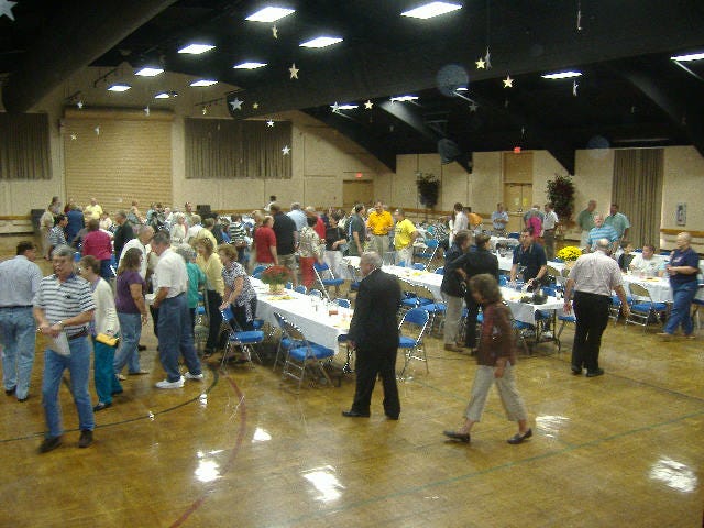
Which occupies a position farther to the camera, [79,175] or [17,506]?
[79,175]

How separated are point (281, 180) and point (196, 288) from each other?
17.6 metres

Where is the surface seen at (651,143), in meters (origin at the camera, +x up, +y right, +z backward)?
(2.96, 7.36, -17.33)

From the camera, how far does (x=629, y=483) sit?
497 cm

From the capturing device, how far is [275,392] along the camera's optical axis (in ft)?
23.3

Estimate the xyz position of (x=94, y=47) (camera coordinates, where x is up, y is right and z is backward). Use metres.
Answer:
(2.71, -3.23, -8.84)

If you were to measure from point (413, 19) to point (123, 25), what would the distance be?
18.1 ft

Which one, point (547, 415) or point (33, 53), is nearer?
point (547, 415)

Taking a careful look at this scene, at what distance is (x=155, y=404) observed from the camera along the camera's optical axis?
6.70 meters

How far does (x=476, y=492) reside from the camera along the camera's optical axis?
483 cm

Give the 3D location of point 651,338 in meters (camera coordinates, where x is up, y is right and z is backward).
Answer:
(-0.99, 3.98, -9.37)

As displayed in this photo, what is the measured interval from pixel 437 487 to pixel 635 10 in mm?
6837

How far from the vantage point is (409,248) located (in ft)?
41.3

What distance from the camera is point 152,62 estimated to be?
14.7m

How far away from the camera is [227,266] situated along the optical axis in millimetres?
7895

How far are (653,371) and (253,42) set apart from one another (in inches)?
419

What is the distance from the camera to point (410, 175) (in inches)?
1000

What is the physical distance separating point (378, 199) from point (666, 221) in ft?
37.9

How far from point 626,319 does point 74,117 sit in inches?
695

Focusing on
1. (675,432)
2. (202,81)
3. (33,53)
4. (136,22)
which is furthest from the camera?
(202,81)

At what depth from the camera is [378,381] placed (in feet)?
24.4

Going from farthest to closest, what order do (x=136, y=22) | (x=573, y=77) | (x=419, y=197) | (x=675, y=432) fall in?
(x=419, y=197) > (x=573, y=77) > (x=136, y=22) > (x=675, y=432)

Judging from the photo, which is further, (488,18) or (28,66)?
(28,66)
